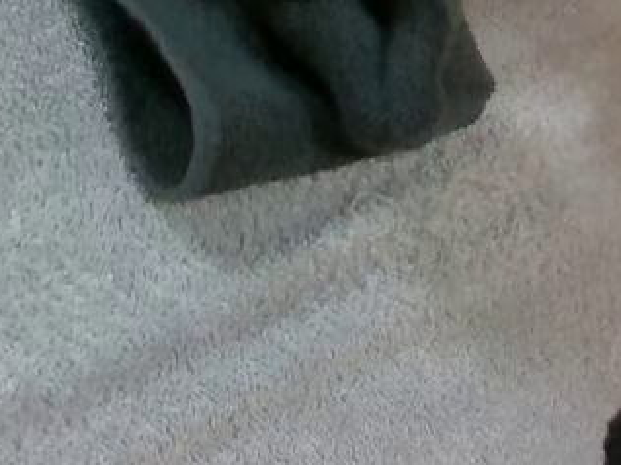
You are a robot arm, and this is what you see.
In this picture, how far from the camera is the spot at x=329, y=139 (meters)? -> 0.379 m
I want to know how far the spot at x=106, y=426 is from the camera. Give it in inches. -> 12.7 in
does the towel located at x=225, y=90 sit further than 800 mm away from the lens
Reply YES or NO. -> NO
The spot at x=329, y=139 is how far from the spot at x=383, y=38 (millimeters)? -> 37 mm
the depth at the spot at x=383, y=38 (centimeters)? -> 36.3 cm
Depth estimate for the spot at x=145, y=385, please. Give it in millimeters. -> 335 mm
